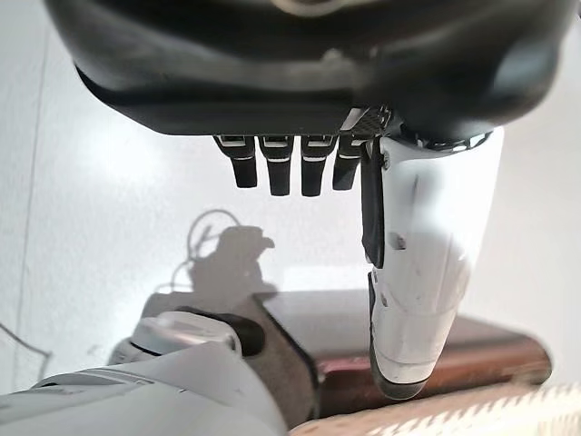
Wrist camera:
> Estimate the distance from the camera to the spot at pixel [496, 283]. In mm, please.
714 millimetres
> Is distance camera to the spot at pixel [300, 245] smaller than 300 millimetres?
No
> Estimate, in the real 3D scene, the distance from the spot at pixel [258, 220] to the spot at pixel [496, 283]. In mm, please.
591 millimetres
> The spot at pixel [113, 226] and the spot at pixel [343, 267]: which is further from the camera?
The spot at pixel [343, 267]
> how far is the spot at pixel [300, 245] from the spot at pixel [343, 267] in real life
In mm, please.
108 millimetres
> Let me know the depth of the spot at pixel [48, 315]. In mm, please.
482 millimetres
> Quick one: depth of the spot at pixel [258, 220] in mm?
607 millimetres
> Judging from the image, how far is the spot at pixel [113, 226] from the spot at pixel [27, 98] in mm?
283 millimetres
